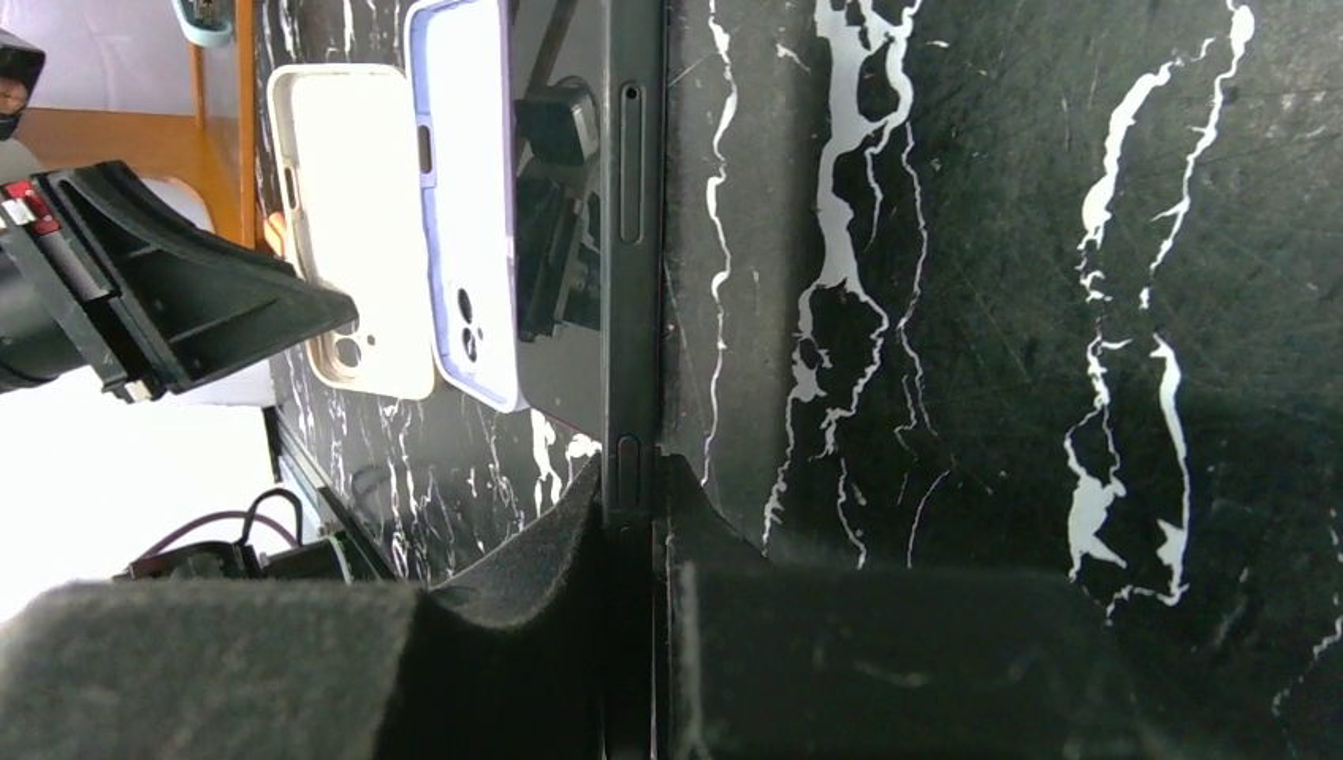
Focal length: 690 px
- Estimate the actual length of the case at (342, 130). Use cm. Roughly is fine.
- About 16 cm, I think.
